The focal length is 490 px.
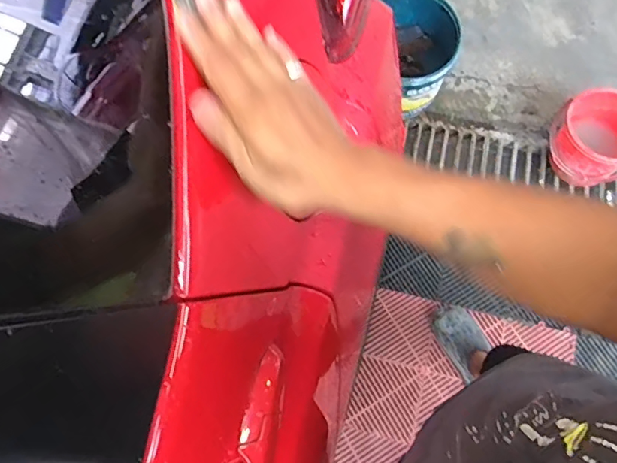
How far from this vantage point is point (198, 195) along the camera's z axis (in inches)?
15.26

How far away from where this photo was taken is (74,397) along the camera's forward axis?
1.126 ft

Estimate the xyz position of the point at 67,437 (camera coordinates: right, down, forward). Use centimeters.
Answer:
(-15.4, 13.2, 33.0)

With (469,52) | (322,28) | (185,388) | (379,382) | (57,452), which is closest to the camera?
(57,452)

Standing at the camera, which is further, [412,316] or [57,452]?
[412,316]

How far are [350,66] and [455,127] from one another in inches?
44.77

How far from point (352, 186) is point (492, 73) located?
1.511 metres

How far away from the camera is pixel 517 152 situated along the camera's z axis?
1.611 m

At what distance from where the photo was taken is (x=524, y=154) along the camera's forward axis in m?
1.599

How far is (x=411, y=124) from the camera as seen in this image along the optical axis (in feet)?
5.488

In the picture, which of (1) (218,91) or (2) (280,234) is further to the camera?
(2) (280,234)

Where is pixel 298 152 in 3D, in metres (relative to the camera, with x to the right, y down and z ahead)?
(-0.007, -0.057, 0.352)

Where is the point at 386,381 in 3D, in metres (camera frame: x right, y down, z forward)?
(0.221, 0.421, 1.382)

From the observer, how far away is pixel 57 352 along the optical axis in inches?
13.61

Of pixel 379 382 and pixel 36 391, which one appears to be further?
pixel 379 382

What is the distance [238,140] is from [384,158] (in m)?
0.113

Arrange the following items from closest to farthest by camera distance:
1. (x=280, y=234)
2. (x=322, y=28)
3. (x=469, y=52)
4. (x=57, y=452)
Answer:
(x=57, y=452) → (x=280, y=234) → (x=322, y=28) → (x=469, y=52)

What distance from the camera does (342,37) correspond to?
55.8cm

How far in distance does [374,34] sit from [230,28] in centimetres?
36.8

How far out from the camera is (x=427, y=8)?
1430 millimetres

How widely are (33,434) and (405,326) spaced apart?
1.201m

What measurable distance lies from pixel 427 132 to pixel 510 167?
0.987ft

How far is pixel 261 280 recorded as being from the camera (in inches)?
17.71
